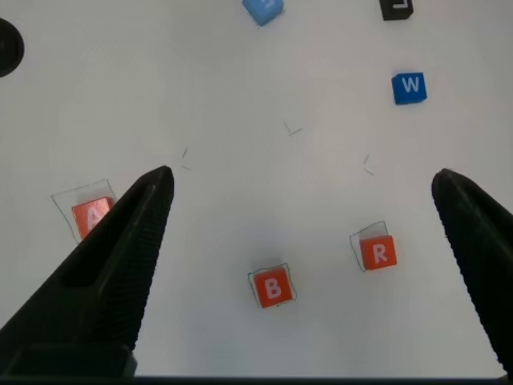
How wide should I open the fingers to get around the orange tile near (378, 251) in centimeters?
3.2 centimeters
i need the depth for the orange tile near (378, 251)
(in centimeters)
34.0 centimeters
